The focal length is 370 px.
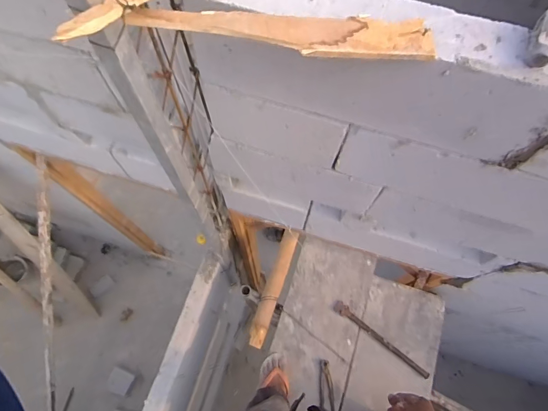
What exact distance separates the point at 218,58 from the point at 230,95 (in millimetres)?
99

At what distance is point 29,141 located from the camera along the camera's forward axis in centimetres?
148.2

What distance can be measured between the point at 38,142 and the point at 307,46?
1.381 m

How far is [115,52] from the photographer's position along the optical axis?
0.456 metres

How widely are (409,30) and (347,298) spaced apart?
3.917 ft

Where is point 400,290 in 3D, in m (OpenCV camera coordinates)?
(0.532, 0.358, 1.552)

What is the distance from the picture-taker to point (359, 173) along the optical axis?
34.33 inches

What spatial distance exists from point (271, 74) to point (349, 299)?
111.1cm

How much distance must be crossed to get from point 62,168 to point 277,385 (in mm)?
1566

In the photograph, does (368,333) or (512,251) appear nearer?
(512,251)

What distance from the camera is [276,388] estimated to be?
53.38 inches

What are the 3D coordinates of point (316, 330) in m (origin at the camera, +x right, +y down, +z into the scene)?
(0.169, 0.500, 1.470)

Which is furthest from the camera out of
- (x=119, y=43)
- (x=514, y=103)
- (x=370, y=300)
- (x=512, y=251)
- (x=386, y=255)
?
(x=370, y=300)

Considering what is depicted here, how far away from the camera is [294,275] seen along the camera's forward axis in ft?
5.118

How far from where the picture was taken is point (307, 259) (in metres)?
1.574

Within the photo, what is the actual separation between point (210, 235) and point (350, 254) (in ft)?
2.111

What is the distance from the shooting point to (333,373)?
1425 mm

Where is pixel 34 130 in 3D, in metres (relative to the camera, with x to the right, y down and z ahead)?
(-0.866, -0.273, 1.333)

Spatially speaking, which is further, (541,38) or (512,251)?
(512,251)

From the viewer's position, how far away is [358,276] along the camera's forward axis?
5.101 feet

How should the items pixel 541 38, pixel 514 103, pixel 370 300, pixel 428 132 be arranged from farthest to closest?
pixel 370 300 > pixel 428 132 > pixel 514 103 > pixel 541 38

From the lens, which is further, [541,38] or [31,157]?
[31,157]

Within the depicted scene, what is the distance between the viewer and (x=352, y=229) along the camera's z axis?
1232 millimetres
